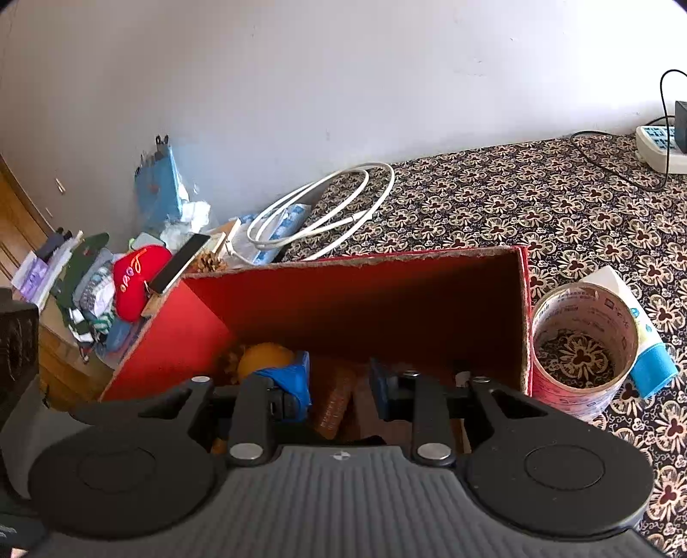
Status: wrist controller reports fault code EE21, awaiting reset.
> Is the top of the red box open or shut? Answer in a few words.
It's open.
> How far off is the tape roll at x=584, y=348 from whoever took this picture?
The photo places the tape roll at x=584, y=348 at a depth of 19.6 cm.
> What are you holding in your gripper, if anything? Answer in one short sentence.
I'm not holding anything.
> The spot at x=250, y=130 and the spot at x=352, y=382: which of them is farther from the lens?
Of the spot at x=250, y=130 and the spot at x=352, y=382, the one farther from the camera is the spot at x=250, y=130.
> What distance is there between the spot at x=137, y=279 and the spot at x=241, y=100?
A string stretched from the spot at x=137, y=279 to the spot at x=241, y=100 would measure 43.3 cm.
> If I'm looking through this camera, how far away is the spot at x=137, y=279?
From the viewpoint of this photo, the spot at x=137, y=279 is 58.9 cm away.
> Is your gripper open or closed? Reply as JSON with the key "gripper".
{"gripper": "open"}
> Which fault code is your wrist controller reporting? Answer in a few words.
Fault code EE21
